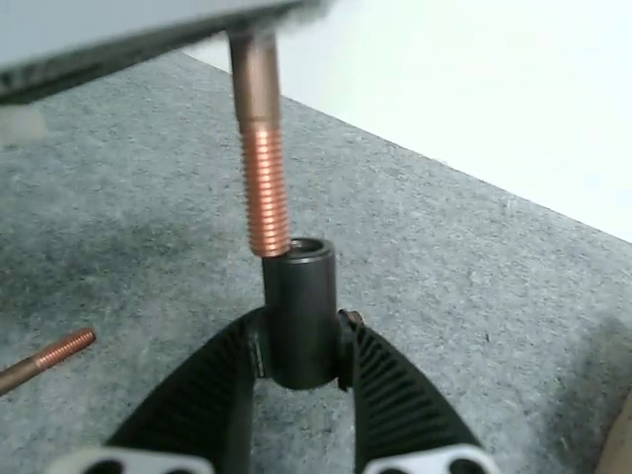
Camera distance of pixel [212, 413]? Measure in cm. 8.6 centimeters
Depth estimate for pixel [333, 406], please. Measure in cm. 22.9 centimeters
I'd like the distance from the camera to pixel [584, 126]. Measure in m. 0.391 meters
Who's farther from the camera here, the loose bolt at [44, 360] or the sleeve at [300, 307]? The loose bolt
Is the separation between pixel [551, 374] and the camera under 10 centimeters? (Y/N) N
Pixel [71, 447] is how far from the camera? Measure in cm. 19.4 centimeters
